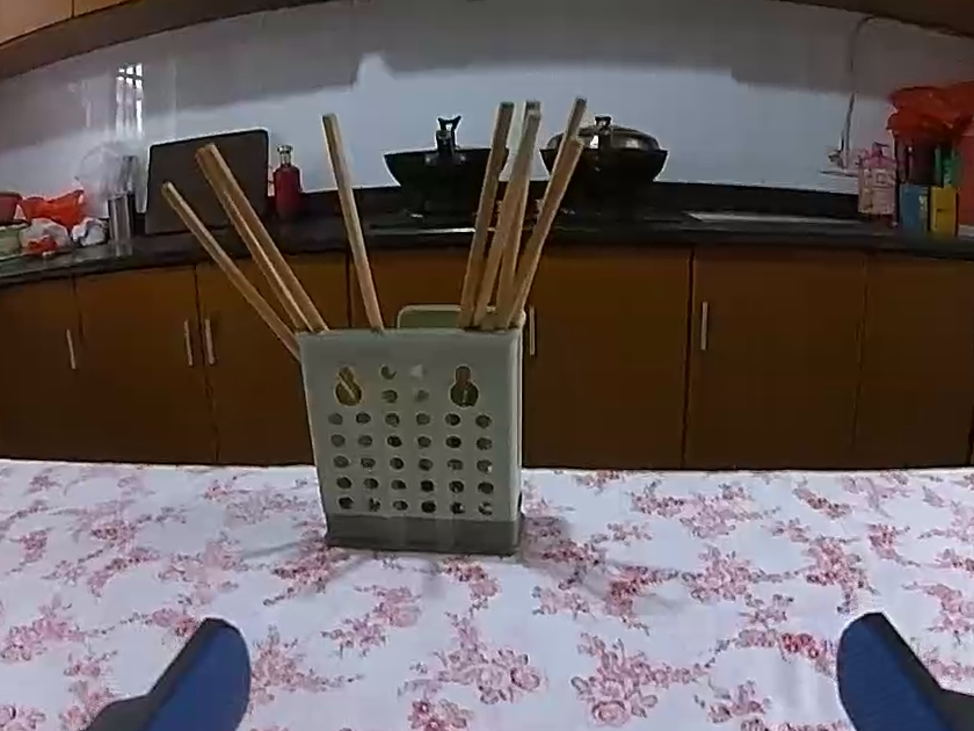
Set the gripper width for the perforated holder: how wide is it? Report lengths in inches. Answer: 5.0 inches.
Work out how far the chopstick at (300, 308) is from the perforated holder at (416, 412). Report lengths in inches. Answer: 3.6 inches.
